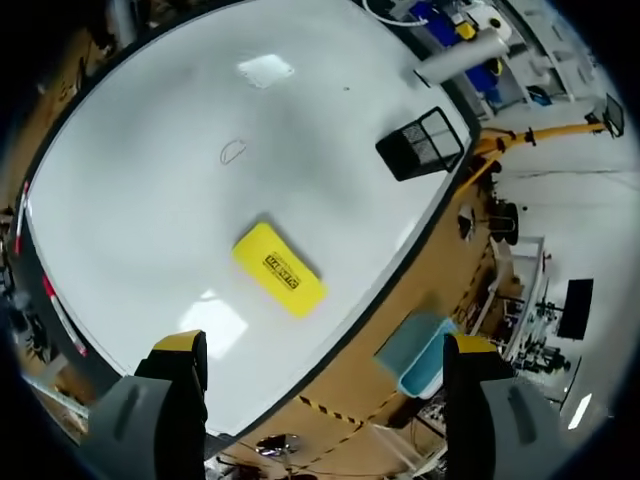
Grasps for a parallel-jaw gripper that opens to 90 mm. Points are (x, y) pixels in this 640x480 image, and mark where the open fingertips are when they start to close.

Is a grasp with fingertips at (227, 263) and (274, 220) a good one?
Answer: No

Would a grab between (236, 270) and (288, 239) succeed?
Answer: Yes

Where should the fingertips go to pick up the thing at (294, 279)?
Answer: [[256, 292], [299, 249]]

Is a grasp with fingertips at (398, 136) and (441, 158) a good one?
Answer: No

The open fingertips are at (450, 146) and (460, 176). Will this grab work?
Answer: No

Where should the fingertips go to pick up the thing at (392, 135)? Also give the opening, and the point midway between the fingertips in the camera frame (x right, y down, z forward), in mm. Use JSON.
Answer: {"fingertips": [[404, 120], [438, 175]], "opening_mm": 90, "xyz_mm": [132, -131, 243]}

